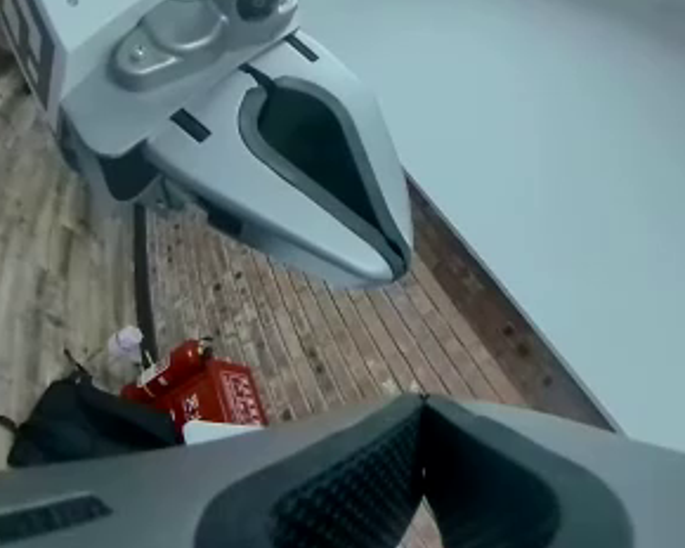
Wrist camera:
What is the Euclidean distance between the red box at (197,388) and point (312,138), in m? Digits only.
1.226

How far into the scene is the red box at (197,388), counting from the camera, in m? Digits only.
1.188

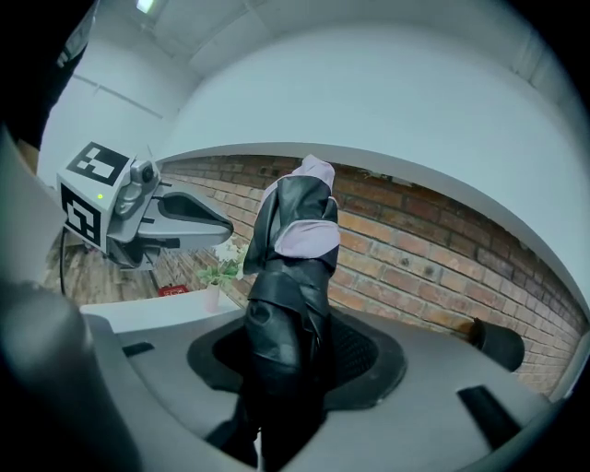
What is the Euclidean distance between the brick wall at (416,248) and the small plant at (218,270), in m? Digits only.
0.667

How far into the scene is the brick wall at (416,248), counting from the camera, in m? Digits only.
0.340

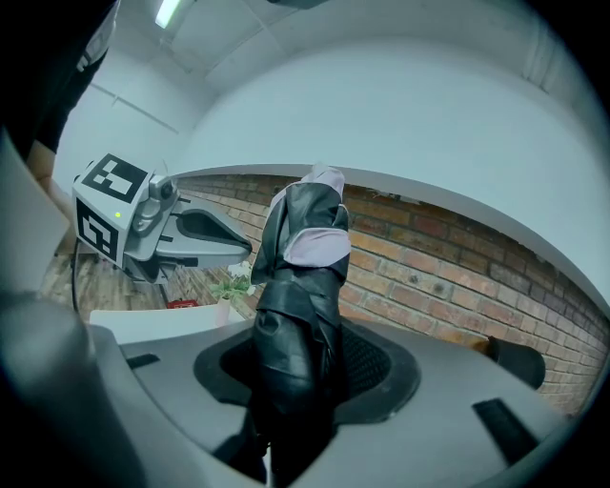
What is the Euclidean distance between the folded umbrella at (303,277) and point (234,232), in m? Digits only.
0.118

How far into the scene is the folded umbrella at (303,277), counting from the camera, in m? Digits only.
0.095

